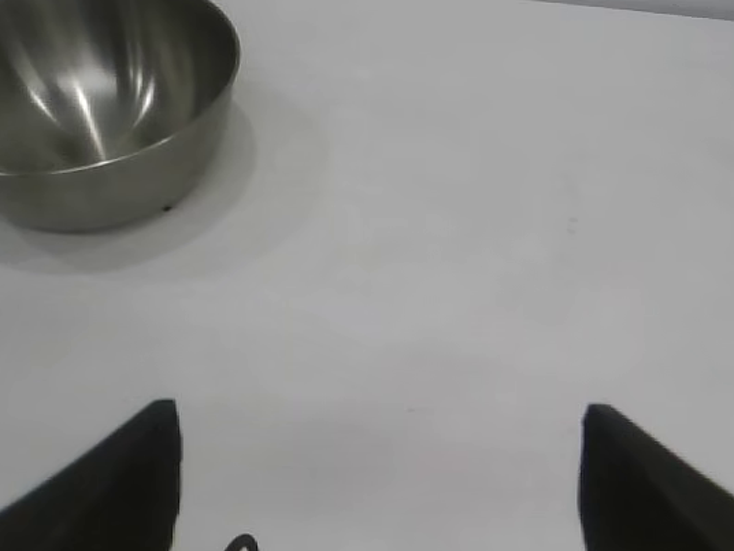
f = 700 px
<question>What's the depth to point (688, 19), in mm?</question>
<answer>It's roughly 597 millimetres from the lens.</answer>
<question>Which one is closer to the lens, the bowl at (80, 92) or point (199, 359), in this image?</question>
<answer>Looks like point (199, 359).</answer>
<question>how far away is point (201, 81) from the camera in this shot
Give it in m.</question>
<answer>I'd estimate 0.457 metres.</answer>
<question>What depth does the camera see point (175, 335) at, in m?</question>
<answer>Somewhere near 0.372 metres.</answer>
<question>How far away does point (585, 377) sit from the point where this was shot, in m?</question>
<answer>Close to 0.363 metres.</answer>
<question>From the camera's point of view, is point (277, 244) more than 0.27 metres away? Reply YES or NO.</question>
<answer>YES</answer>
